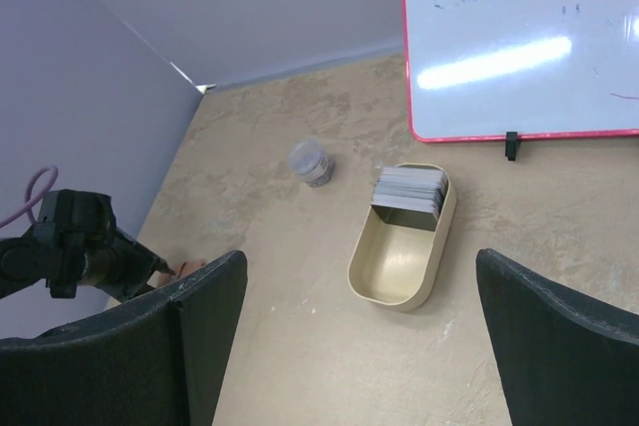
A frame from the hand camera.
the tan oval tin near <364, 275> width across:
4 in
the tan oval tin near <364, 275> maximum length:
7 in
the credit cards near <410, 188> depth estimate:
19 in
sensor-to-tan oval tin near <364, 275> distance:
20 in
